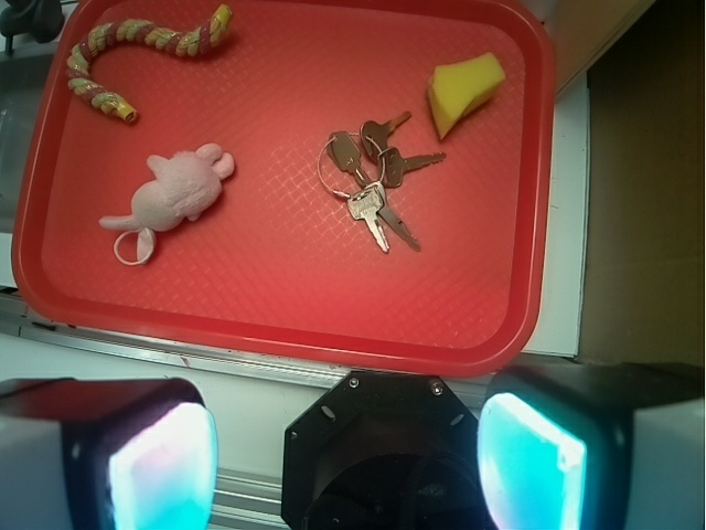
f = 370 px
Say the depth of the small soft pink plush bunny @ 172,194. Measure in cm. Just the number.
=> 25.4
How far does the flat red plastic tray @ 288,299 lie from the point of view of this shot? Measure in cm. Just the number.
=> 28.1
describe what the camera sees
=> A red tray holding a twisted rope-like piece, a pink plush toy, a ring of keys and a yellow block, with two gripper fingers glowing at the bottom of the view.
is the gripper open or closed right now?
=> It's open, with a wide gap between the fingers.
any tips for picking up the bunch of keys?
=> Pinch one of the thicker key heads near the ring and lift slowly, since the other keys will swing.
